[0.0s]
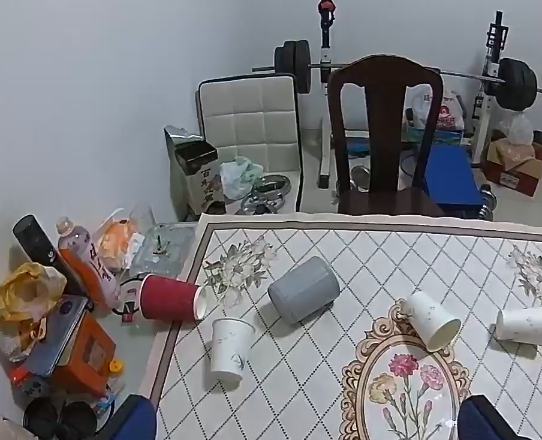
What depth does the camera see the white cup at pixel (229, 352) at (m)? 0.542 m.
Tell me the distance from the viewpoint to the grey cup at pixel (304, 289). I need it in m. It's 0.599 m away.
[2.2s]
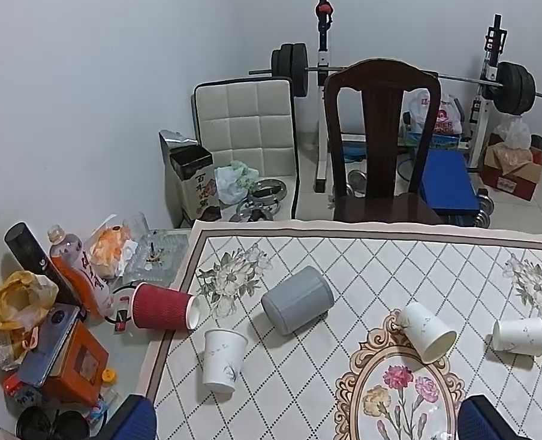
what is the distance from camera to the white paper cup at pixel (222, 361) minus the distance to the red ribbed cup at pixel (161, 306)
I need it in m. Something like -0.087 m.
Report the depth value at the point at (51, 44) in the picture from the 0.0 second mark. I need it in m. 0.641 m, roughly.
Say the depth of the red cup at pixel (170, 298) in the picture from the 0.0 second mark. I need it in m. Roughly 0.631 m.
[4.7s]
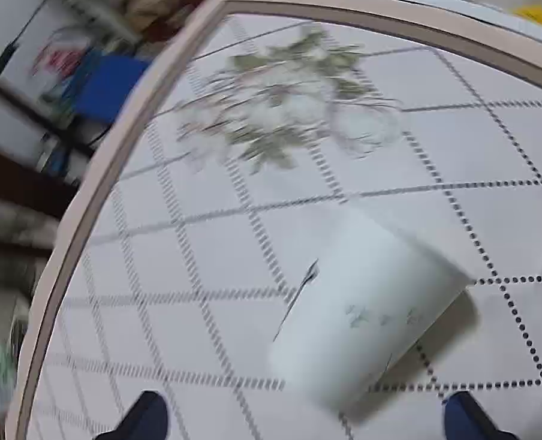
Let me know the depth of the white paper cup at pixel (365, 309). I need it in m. Close to 0.157 m.
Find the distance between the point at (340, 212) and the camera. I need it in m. The depth is 0.242 m.
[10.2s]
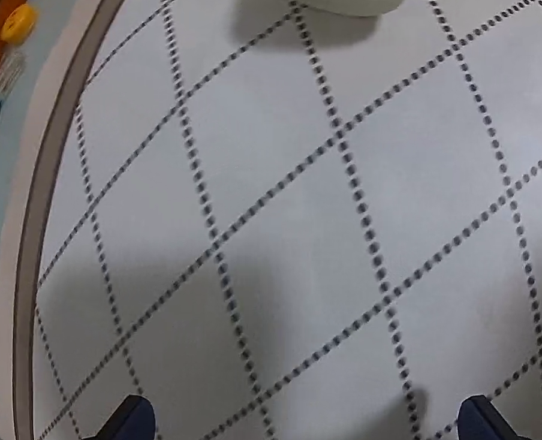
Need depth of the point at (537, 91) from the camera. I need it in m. Its depth is about 0.116 m.
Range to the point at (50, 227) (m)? About 0.168 m from the camera.
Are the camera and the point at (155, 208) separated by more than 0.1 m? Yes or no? Yes
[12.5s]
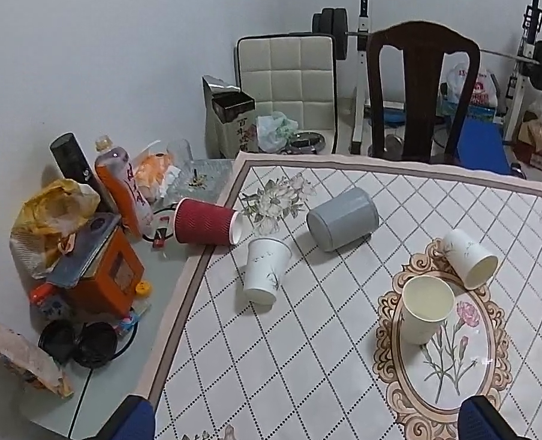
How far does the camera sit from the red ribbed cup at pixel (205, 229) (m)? Depth: 0.647 m.
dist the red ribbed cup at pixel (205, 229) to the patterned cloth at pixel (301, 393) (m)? Looks like 0.327 m.
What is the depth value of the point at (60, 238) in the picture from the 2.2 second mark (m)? 0.588 m.
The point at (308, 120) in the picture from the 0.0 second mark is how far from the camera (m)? 2.531 m from the camera.
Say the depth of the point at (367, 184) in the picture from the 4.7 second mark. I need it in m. It's 0.239 m away.
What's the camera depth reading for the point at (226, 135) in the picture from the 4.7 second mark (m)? Roughly 0.307 m from the viewpoint.
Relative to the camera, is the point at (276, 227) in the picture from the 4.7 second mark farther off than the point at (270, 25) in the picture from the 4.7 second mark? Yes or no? No
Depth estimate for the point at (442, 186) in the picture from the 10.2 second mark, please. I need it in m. The depth is 0.124 m.
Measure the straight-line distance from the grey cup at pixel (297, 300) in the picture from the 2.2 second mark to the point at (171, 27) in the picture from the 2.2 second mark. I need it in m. They're about 1.134 m apart.
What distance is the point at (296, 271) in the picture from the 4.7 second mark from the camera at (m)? Roughly 0.243 m from the viewpoint.
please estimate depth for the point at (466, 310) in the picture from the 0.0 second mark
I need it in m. About 0.601 m from the camera.
